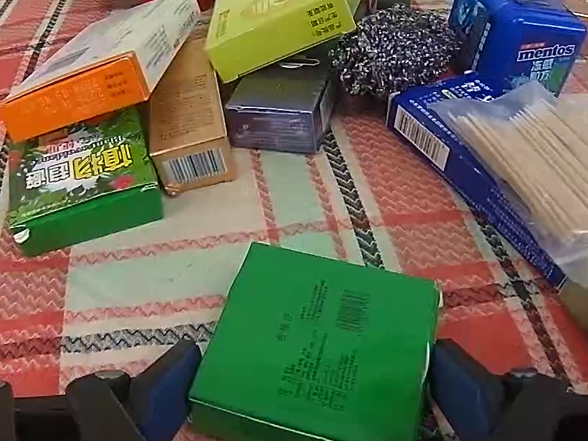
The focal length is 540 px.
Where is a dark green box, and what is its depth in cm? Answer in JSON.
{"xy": [316, 357], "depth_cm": 13.7}
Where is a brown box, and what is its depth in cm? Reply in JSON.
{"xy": [191, 150], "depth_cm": 20.5}
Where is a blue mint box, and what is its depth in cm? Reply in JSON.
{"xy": [511, 28], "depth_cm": 23.6}
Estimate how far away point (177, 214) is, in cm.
20.9
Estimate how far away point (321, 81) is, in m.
0.231
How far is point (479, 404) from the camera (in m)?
0.109
